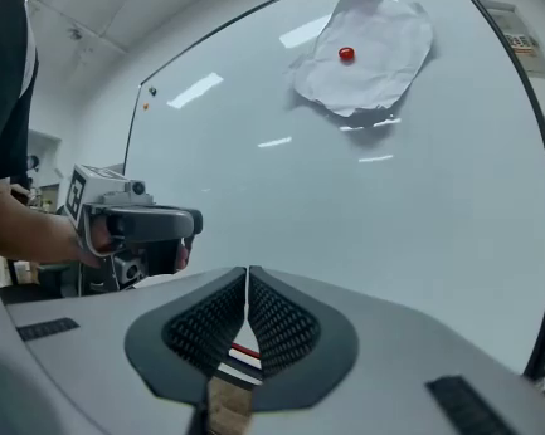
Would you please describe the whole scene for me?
A large, glossy whiteboard with a dark frame fills most of the view, and a sheet of white paper is fixed near its top with a red magnet. On the left, a person's hand is holding a grey and black device with a black and white marker on it. The dark, textured fingers of a gripper are at the bottom of the view.
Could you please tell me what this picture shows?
It shows a gripper's-eye view of a large whiteboard with a piece of white paper held up by a red magnet, while a person on the left holds a handheld device.
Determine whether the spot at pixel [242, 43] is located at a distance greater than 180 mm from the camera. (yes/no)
Yes
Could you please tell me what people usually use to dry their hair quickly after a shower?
A hair dryer
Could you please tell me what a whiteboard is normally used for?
It is normally used for writing or drawing with markers that can be wiped off.
